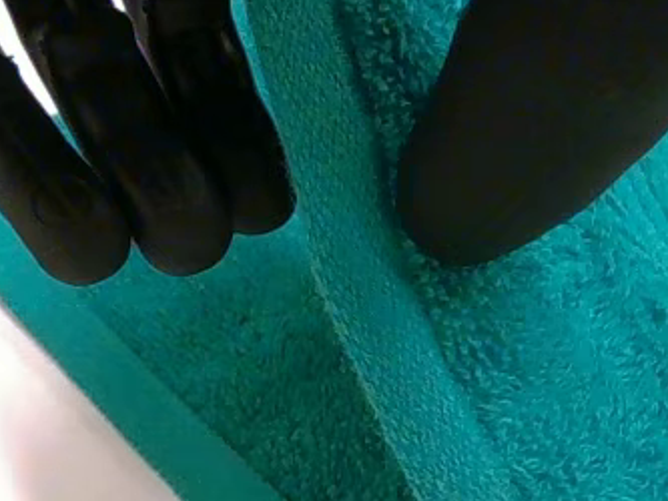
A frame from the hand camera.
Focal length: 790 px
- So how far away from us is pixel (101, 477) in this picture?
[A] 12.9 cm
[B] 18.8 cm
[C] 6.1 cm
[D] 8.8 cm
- [B] 18.8 cm
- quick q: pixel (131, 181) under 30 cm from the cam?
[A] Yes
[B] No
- [A] Yes
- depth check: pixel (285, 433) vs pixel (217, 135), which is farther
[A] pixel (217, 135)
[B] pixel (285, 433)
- [B] pixel (285, 433)
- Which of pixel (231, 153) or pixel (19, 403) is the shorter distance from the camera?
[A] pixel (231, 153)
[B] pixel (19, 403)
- [A] pixel (231, 153)
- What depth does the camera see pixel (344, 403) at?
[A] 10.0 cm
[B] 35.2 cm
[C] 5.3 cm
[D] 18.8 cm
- [D] 18.8 cm
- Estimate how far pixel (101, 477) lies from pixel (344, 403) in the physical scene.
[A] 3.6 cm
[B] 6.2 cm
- [B] 6.2 cm
